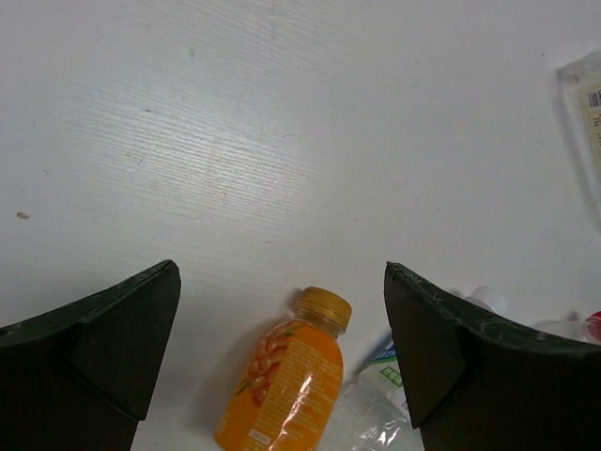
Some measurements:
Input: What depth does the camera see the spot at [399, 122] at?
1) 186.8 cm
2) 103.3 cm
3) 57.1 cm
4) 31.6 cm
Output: 4
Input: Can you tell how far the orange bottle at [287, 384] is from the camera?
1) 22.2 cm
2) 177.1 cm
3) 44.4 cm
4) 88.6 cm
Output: 1
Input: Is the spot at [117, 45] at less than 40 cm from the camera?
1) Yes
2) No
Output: 1
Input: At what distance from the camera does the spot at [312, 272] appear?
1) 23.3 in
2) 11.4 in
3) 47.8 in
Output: 2
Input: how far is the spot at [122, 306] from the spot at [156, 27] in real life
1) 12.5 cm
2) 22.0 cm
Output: 2
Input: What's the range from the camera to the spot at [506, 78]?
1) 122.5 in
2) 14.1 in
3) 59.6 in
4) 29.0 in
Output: 2
